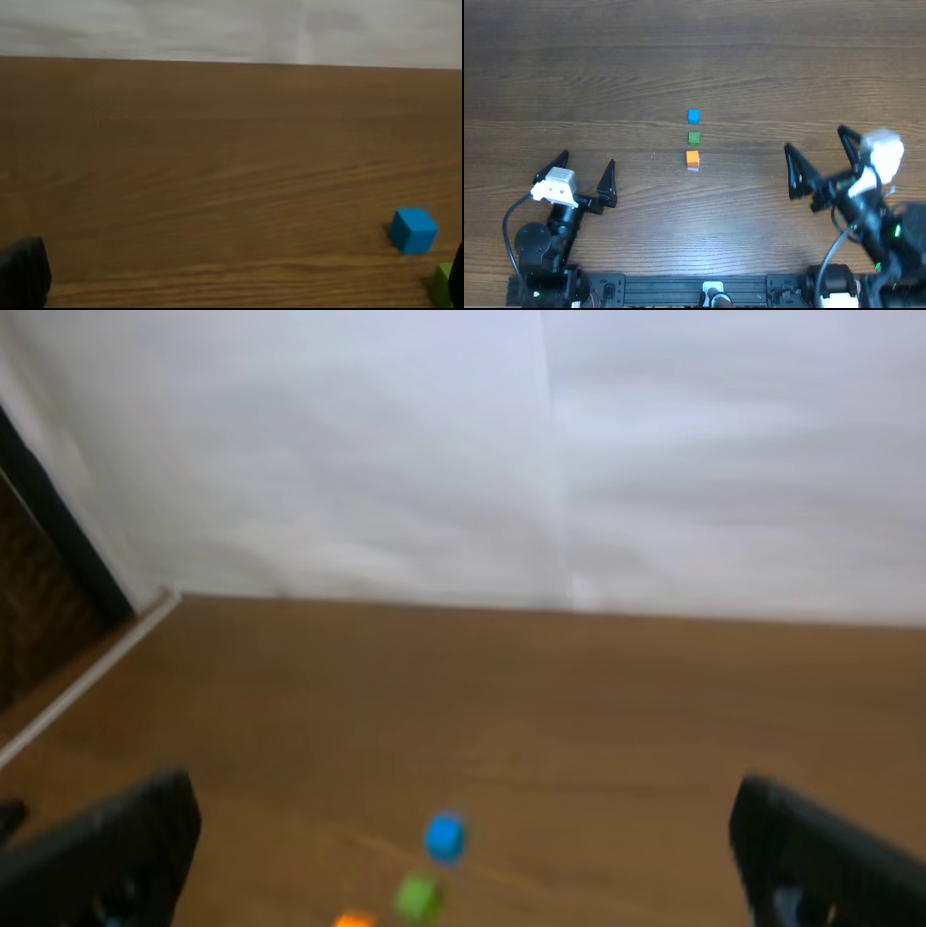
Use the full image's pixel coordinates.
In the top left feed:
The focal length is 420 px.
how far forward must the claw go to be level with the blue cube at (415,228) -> 7.9 in
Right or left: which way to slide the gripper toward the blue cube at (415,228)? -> Right
